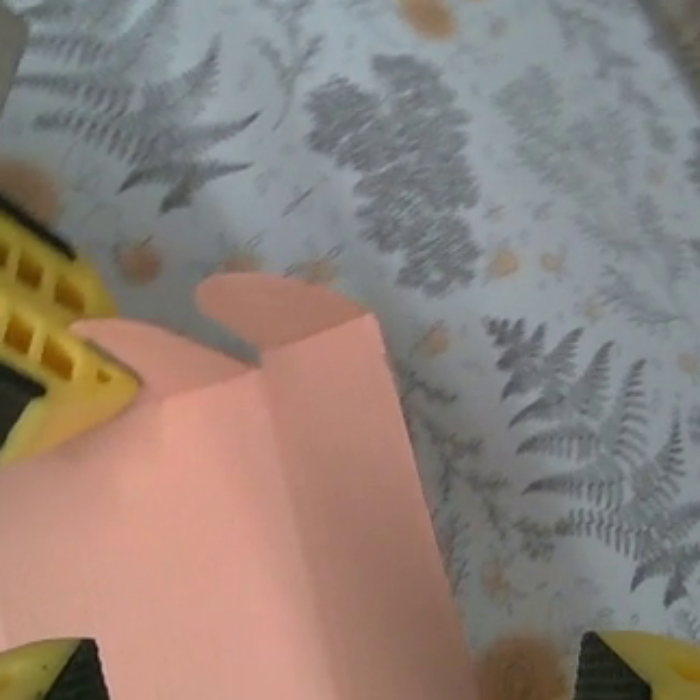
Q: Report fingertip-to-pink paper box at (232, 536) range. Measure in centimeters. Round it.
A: 14 centimeters
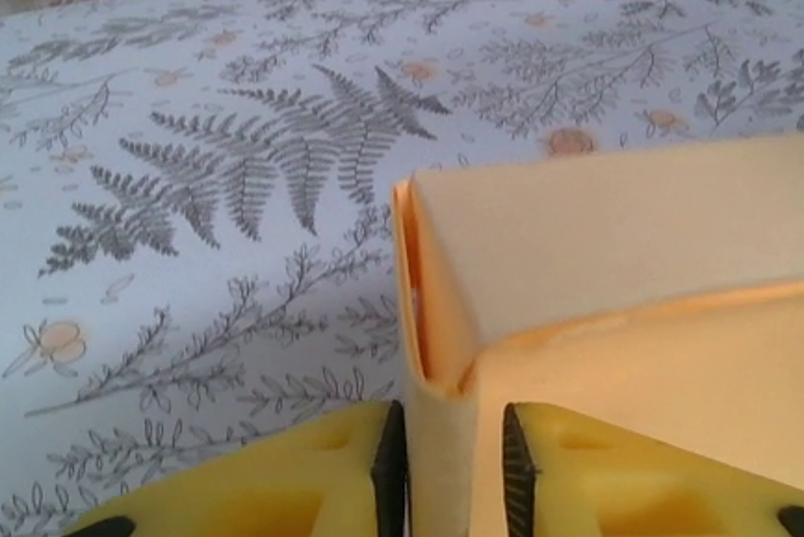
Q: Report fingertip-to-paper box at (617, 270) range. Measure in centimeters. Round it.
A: 3 centimeters
